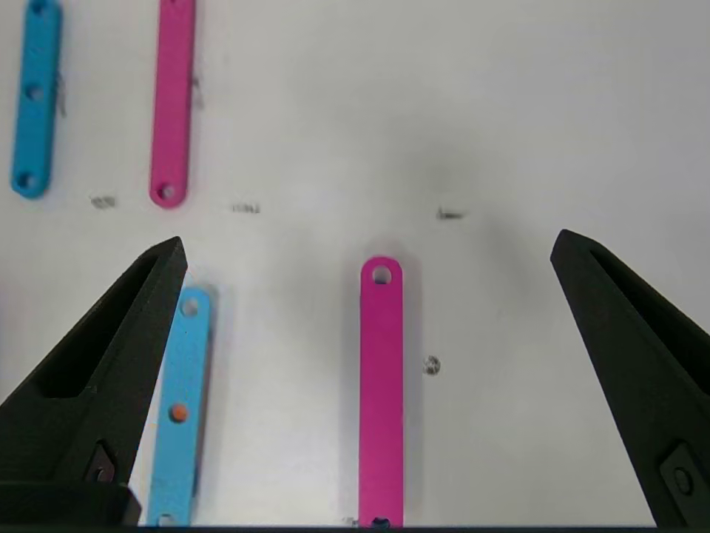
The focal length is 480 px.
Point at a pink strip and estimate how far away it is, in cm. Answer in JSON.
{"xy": [181, 49], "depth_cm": 25.9}
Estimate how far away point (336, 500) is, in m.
0.225
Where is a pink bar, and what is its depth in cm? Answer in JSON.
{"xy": [381, 295], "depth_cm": 22.7}
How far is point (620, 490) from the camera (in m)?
0.217
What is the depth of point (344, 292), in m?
0.240
